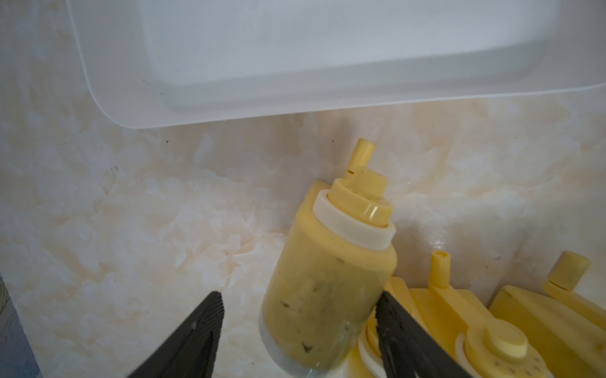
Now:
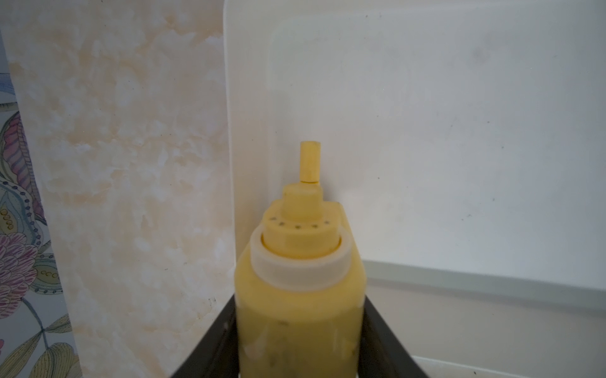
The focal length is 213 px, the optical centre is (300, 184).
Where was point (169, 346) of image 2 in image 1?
[84, 235]
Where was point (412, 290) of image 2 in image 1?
[293, 95]
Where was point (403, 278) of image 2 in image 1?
[286, 87]
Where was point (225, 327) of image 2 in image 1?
on the gripper
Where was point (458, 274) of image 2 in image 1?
[335, 67]
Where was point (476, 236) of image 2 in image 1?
[343, 15]
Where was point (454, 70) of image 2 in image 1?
out of view
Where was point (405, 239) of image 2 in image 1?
[278, 38]
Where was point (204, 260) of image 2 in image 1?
[98, 121]
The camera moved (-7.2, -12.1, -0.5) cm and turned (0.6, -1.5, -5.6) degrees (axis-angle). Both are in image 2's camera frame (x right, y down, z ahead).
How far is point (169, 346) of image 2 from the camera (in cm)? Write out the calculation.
Match in image 1: (84, 235)
Lens distortion: small, but non-square pixels can throw off triangulation
Estimated depth ≈ 20.8 cm
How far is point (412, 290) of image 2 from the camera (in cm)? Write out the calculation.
Match in image 1: (293, 95)
Lens distortion: small
Without the rotation = (293, 95) rotated by (-0.6, 1.5, 5.6) degrees = (307, 98)
Shift in y = 98 - 290 = -192 px
Pixels from centre = 98 - 184 = -86 px
Depth = (focal length × move down - pixels from centre × move ahead) / shift = (213 × (-12.1) - (-86) × (-0.5)) / (-192) = (-2577.3 - 43) / (-192) = -2620.3 / (-192) = 13.6 cm
